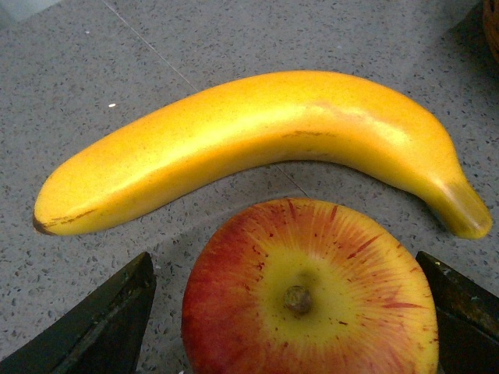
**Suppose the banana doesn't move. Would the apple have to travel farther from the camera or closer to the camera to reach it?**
farther

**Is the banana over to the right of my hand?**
no

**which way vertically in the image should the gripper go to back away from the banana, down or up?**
down

